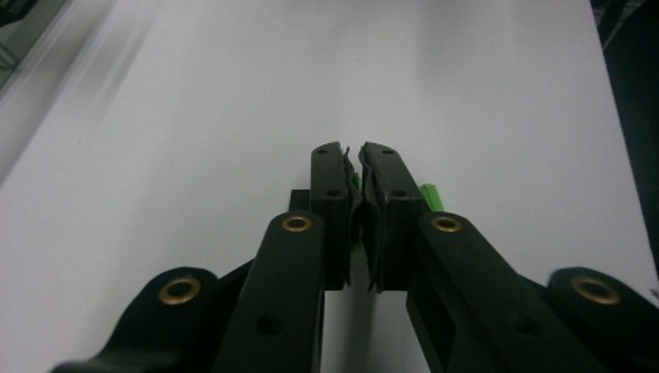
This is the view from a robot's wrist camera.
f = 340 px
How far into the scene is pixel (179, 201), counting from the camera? roughly 4.4 inches
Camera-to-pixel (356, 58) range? roughly 5.5 inches
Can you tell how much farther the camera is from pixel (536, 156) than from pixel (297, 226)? roughly 2.0 inches
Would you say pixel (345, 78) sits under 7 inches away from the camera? yep
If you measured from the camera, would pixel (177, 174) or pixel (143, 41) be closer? pixel (177, 174)
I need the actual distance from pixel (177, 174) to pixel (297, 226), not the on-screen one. roughly 2.7 inches
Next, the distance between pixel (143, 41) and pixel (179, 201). roughly 3.2 inches
